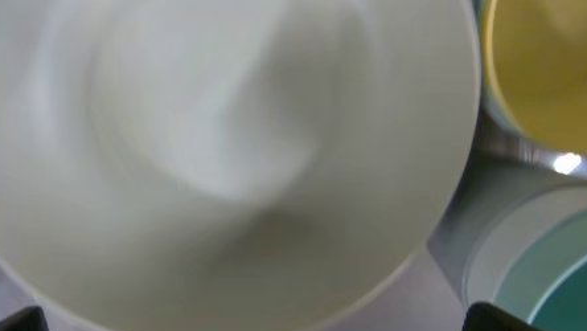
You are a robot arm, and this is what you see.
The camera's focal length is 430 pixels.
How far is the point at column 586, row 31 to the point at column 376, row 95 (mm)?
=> 115 millimeters
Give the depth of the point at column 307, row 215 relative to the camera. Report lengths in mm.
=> 219 millimeters
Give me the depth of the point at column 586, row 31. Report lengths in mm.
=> 226 millimeters
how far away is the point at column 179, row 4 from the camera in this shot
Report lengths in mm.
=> 184 millimeters
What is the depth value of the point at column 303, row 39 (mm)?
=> 201 millimeters
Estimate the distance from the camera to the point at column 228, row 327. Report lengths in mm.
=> 188 millimeters
